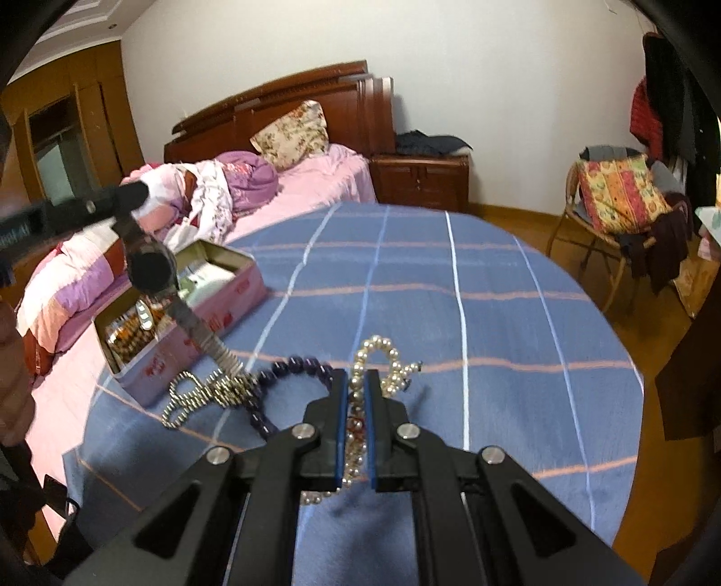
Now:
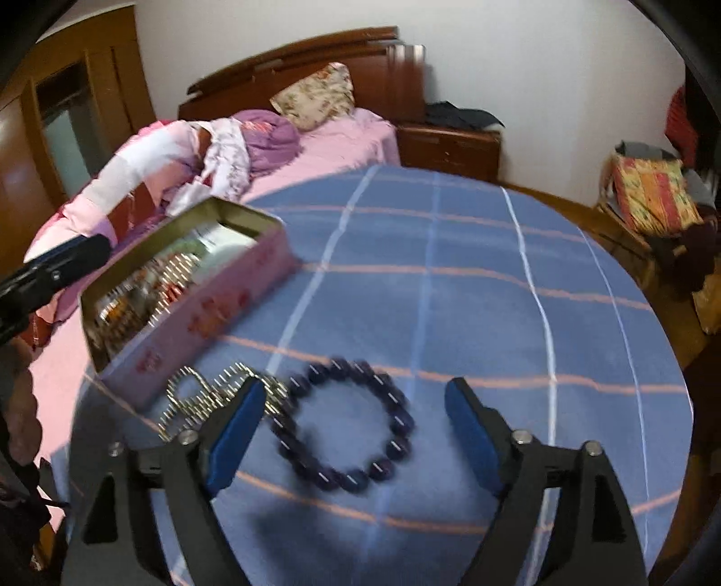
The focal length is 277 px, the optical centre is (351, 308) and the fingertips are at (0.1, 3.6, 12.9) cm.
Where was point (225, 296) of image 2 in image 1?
[213, 318]
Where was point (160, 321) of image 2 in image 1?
[163, 337]
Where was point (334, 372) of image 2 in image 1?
[292, 366]
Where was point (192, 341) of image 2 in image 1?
[188, 351]
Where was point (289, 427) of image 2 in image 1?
[260, 407]
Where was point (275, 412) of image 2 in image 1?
[250, 396]
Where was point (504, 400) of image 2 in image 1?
[424, 381]
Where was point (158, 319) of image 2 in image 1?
[161, 336]
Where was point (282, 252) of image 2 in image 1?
[256, 282]
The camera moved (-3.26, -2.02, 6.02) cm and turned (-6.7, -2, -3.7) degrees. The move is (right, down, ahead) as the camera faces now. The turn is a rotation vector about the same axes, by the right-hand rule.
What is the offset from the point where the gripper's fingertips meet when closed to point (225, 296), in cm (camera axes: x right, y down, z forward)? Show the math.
In image 1: (213, 318)
Lens distortion: small
Without the rotation = (213, 318) rotated by (6.7, 2, 3.7) degrees = (225, 277)
Disparity in y = 277 - 296 = -19 px
Pixels from centre = 277 - 308 = -31 px
Depth = (focal length * move down - pixels from centre * move ahead) / disparity = (277 * (-2.02) - (-31) * 6.02) / (-19) = (-559.54 - (-186.62)) / (-19) = -372.92 / (-19) = 19.6 cm
Right of the camera ~ -9.6 cm
Down from the camera ~ -0.9 cm
Offset = (right, down, depth) - fingertips = (-9.6, -0.9, 19.6) - (0.1, 3.6, 12.9) = (-9.7, -4.5, 6.7) cm
Between the fingers? no
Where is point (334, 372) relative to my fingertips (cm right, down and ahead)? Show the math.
In image 1: (292, 366)
Lens distortion: small
Without the rotation = (292, 366) rotated by (6.7, 2, 3.7) degrees = (300, 329)
Disparity in y = 329 - 372 = -43 px
Pixels from centre = 329 - 308 = 21 px
Depth = (focal length * move down - pixels from centre * move ahead) / disparity = (277 * (-2.02) - 21 * 6.02) / (-43) = (-559.54 - 126.42) / (-43) = -685.96 / (-43) = 16.0 cm
Right of the camera = (x - centre x) * depth / focal length = (334 - 351) * 16.0 / 277 = -1.0 cm
Down from the camera = (y - centre y) * depth / focal length = (372 - 308) * 16.0 / 277 = 3.7 cm
Offset = (right, down, depth) - fingertips = (-1.0, 3.7, 16.0) - (0.1, 3.6, 12.9) = (-1.1, 0.1, 3.1) cm
Between the fingers? no
